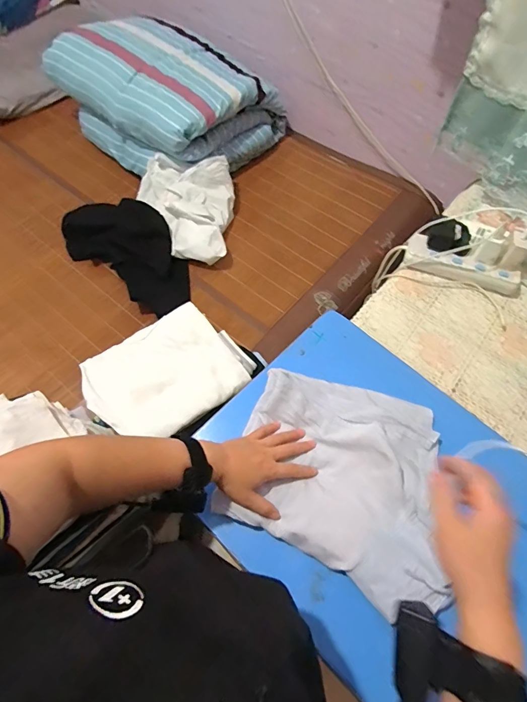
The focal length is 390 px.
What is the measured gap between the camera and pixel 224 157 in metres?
1.192

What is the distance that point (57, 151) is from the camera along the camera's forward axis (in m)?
1.427

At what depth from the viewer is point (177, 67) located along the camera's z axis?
1153 mm

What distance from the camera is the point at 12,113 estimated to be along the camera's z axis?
1.471 metres

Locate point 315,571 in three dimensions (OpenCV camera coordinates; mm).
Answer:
(69, 292, 510)

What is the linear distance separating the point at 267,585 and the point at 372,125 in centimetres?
143.5

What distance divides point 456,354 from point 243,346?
533 mm

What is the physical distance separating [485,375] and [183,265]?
0.861 meters

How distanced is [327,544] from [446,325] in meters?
0.438

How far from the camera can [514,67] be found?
2.177 feet

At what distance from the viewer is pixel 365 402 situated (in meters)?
0.590

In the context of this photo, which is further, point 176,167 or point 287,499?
point 176,167

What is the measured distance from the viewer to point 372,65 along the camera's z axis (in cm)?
116.3

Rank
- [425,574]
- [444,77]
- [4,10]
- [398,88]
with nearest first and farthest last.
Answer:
[425,574], [444,77], [398,88], [4,10]

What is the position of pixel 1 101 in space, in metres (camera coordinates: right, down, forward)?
(-1.133, -1.078, 1.668)

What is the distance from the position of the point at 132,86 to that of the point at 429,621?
137.8 cm

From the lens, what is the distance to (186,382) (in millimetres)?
787

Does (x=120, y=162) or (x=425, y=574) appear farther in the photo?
(x=120, y=162)

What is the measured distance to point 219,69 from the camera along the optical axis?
1.185m

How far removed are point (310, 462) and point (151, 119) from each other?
1.064 metres

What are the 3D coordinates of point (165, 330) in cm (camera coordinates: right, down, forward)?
(-21.0, -4.5, 82.2)

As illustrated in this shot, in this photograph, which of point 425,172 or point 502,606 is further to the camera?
point 425,172

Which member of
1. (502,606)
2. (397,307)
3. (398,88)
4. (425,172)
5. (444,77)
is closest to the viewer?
(502,606)
